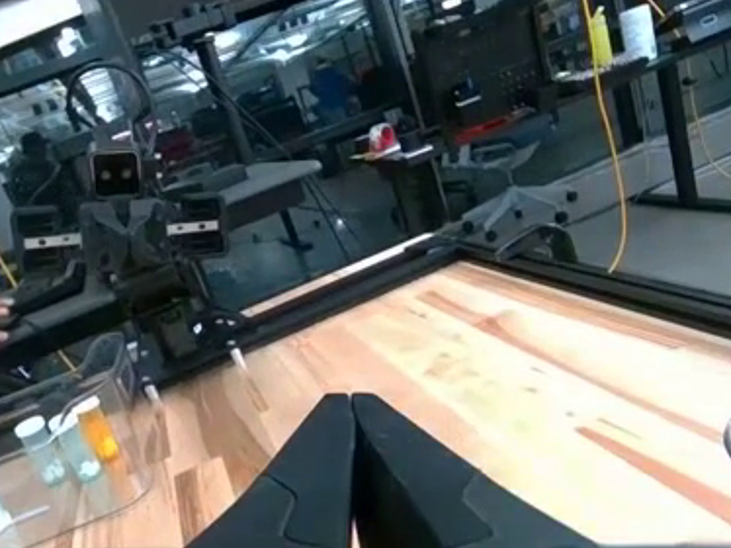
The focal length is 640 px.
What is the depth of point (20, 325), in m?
1.081
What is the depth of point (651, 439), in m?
0.379
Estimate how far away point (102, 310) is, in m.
1.096
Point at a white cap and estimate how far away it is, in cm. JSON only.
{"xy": [30, 427], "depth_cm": 62.1}
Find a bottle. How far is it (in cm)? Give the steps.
Position in the image: (94, 423)
Endpoints: (84, 402), (110, 459)
Span in pixels = √((110 - 84)² + (459 - 402)²) = 63 px
Real span ≈ 6.1 cm
Distance from the camera = focal length · real span / span in pixels = 640 · 6.1 / 63 = 62.0 cm
